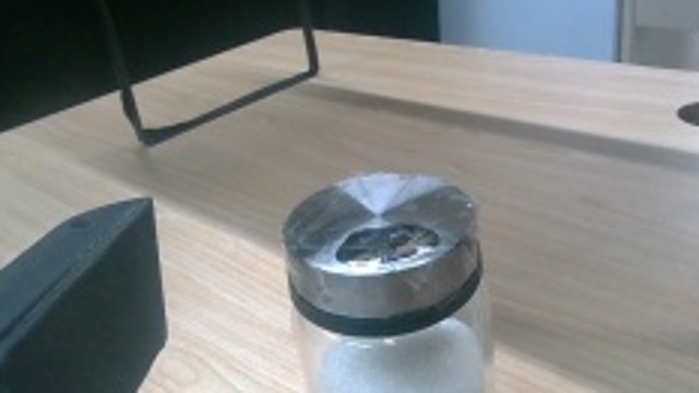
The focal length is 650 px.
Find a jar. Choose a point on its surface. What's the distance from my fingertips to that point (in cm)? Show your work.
Where the fingertips would meet: pixel (437, 221), depth: about 11.2 cm
Jar: pixel (394, 355), depth: about 19.6 cm
Forward = object depth - fingertip depth = 19.6 - 11.2 = 8.4 cm
Right of the fingertips: about -0.6 cm
Down from the fingertips: about 4.5 cm
Total distance = sqrt(forward^2 + right^2 + down^2) = sqrt(8.4^2 + (-0.6)^2 + 4.5^2) = 9.5 cm
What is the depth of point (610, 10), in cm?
172.6
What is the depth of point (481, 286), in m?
0.211
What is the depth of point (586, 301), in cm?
33.4
